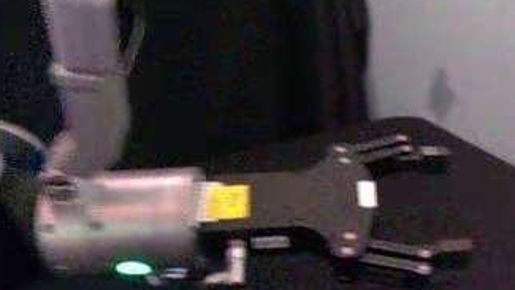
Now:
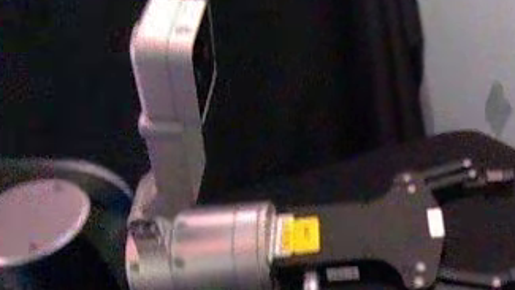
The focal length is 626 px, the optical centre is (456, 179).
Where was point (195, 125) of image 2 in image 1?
[117, 77]
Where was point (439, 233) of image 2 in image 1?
[370, 205]
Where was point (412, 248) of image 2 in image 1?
[342, 218]
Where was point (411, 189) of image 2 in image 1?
[343, 160]
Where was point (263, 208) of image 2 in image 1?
[190, 174]
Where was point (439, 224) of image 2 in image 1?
[371, 196]
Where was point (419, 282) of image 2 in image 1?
[347, 252]
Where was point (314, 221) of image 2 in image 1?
[243, 189]
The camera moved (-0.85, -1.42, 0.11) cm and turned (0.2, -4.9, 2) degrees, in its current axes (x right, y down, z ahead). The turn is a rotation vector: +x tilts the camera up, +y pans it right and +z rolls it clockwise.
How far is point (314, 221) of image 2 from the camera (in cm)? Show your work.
In image 1: (243, 189)
Lens distortion: small
With the camera's turn undone = (243, 189) rotated by (-0.2, 4.9, -2) degrees = (302, 197)
Disparity in y = 197 - 221 = -24 px
Pixels from centre = 197 - 179 = 18 px
Depth = (focal length · move down - pixels from centre · move ahead) / disparity = (626 · (-1.42) - 18 · 0.11) / (-24) = (-888.92 - 1.98) / (-24) = -890.9 / (-24) = 37.1 cm
